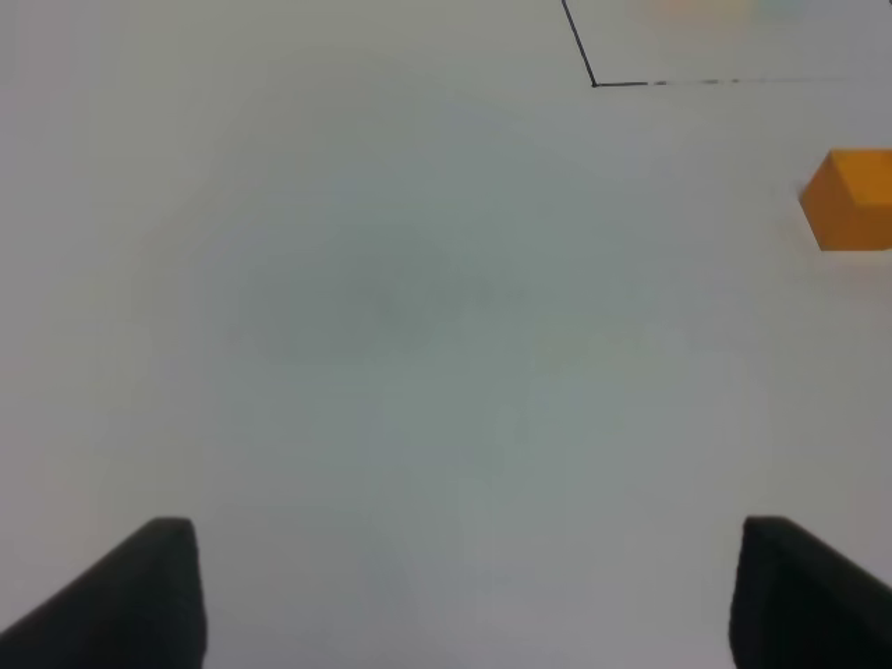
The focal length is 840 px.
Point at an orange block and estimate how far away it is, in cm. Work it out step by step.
Location: (846, 201)
Edge pixels: (846, 151), (846, 250)
Apparent size = 250 - 151 = 99 px
Actual size: about 5.1 cm
Distance = focal length * actual size / apparent size = 840 * 5.1 / 99 = 43.3 cm
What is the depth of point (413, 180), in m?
0.453
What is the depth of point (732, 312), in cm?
41.6
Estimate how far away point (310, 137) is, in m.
0.466
